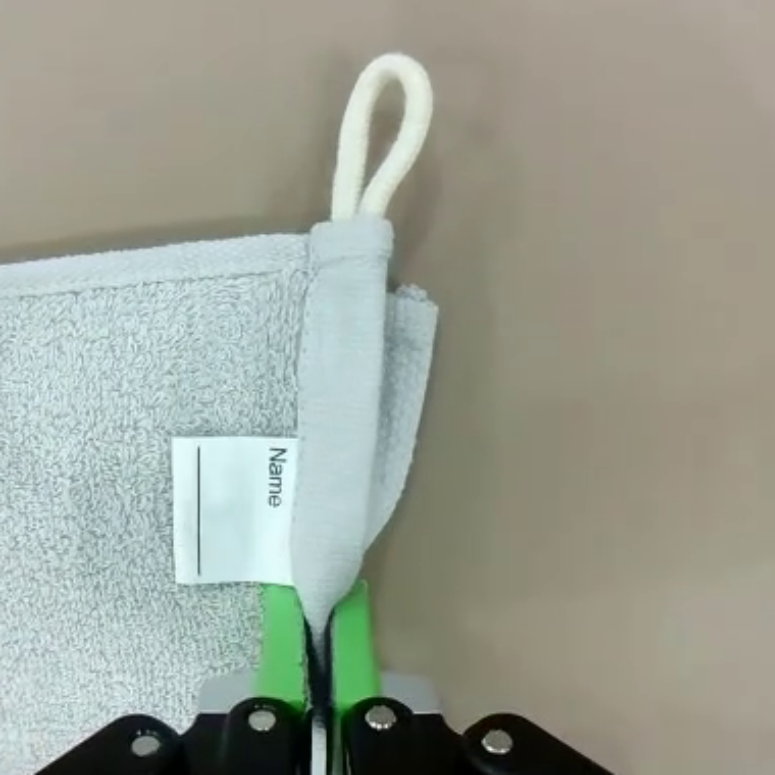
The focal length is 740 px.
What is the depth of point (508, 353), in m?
0.15
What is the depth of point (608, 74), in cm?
14.3
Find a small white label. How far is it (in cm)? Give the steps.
Location: (233, 482)
Endpoints: (234, 437), (234, 582)
Size in the image = 582 - 437 = 145 px
True size ≈ 3.2 cm
Depth = focal length * true size / size in the image = 740 * 3.2 / 145 = 16.3 cm
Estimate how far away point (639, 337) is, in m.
0.15
